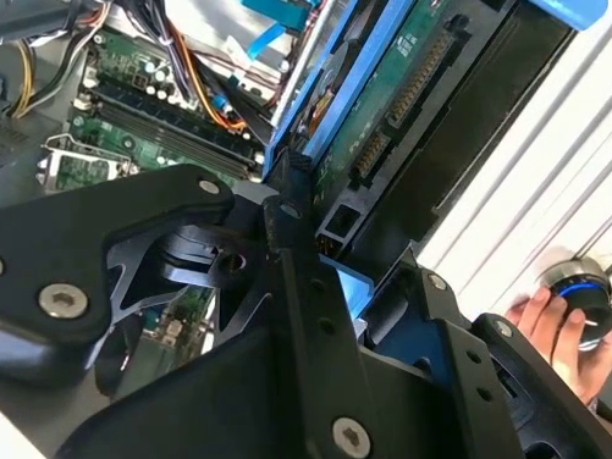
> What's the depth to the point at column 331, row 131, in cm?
about 14.5 cm
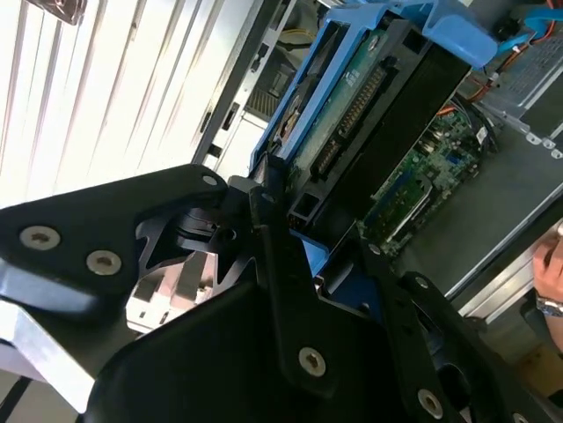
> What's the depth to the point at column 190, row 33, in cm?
about 42.5 cm
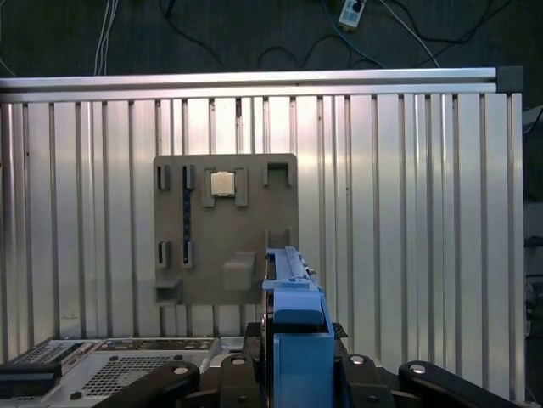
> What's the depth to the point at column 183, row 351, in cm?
about 43.9 cm
